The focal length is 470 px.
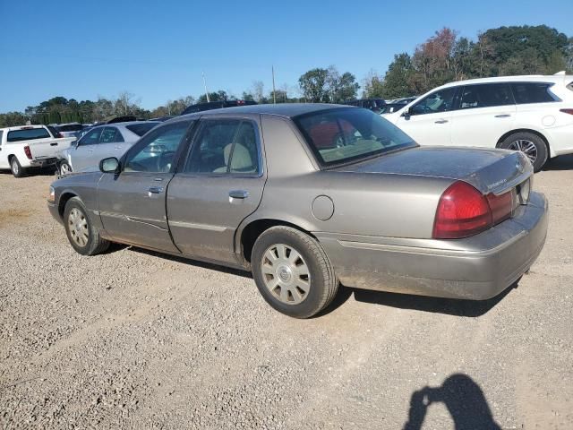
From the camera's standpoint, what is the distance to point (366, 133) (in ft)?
12.8

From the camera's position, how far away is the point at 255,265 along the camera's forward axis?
3615mm

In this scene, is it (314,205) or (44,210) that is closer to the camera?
(314,205)

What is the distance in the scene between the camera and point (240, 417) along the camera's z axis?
8.34 ft

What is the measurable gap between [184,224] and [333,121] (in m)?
1.53

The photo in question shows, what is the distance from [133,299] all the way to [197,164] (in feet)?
4.47

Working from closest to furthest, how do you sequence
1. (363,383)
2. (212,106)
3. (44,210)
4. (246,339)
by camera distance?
(363,383)
(246,339)
(44,210)
(212,106)

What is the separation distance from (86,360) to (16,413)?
1.87 ft

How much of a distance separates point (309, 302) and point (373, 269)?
586mm

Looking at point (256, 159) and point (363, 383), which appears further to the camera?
point (256, 159)

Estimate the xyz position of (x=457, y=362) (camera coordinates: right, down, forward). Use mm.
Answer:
(1036, 890, 2844)

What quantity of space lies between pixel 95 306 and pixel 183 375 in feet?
5.25

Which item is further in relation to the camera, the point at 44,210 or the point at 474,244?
the point at 44,210

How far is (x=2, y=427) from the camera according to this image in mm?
2621

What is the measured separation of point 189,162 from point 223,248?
84 cm

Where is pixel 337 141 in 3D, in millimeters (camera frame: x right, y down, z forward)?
(392, -565, 3645)

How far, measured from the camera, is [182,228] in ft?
13.4

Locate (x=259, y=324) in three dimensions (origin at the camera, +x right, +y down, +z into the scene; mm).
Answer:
(-206, 827, 3547)

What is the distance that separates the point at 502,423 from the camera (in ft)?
7.61

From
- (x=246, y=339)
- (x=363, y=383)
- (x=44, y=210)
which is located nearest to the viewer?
(x=363, y=383)

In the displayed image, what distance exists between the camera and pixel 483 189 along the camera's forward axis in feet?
9.39

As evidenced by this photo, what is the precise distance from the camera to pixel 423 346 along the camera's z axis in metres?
3.06

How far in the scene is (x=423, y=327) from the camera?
330cm
